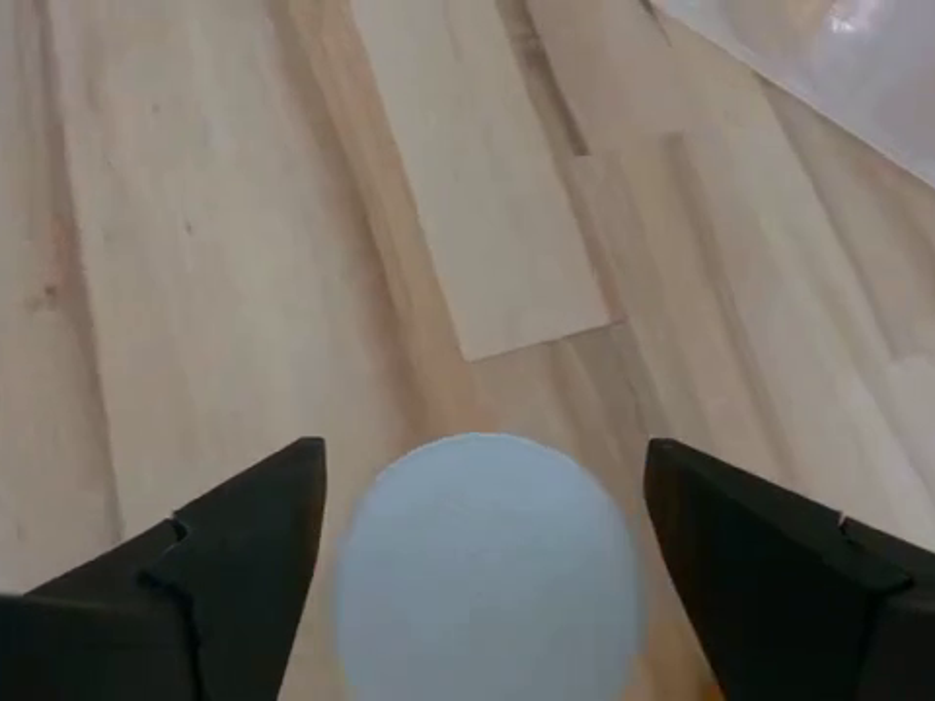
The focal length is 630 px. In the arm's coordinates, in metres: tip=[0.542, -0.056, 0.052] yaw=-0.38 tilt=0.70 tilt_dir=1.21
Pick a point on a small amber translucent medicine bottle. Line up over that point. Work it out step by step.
Small amber translucent medicine bottle: at (487, 567)
Where the gripper would land: (494, 460)
Gap right in the image: about -0.002 m
Gap up in the image: about -0.018 m
Image right, in the arm's axes = (cos(yaw), sin(yaw)) = (cos(-0.38), sin(-0.38)) = (0.929, -0.371)
Image up, in the arm's axes = (-sin(yaw), cos(yaw)) = (0.371, 0.929)
Move = gap right * image right + gap up * image up = -0.002 * (0.929, -0.371) + (-0.018) * (0.371, 0.929) = (-0.009, -0.016) m
New position = tip + move = (0.542, -0.056) + (-0.009, -0.016) = (0.533, -0.072) m
Distance to move = sqrt((-0.009)^2 + (-0.016)^2) = 0.018 m
Lined up before the move (within 0.02 m)? 0.018 < 0.02, so yes
